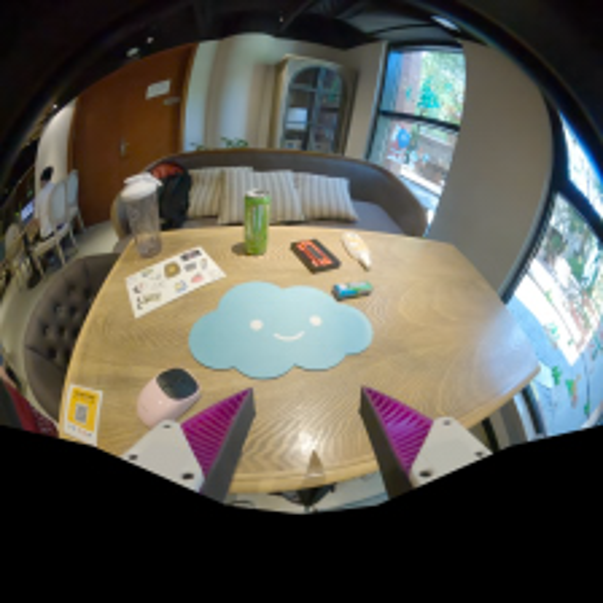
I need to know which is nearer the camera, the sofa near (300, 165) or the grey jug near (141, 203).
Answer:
The grey jug.
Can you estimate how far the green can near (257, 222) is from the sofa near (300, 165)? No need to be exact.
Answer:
115 cm.
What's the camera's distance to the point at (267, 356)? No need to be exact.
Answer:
36 cm.
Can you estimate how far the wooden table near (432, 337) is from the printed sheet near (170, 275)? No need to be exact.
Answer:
57 cm.
